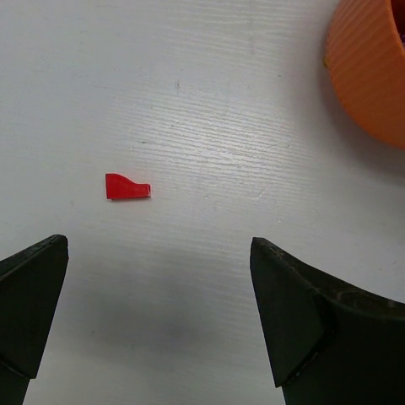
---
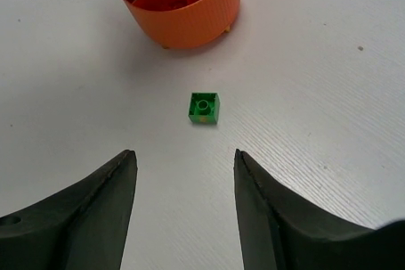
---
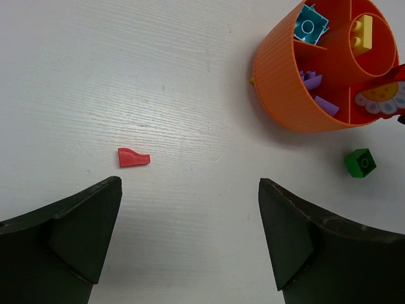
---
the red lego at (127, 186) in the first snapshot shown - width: 16 mm
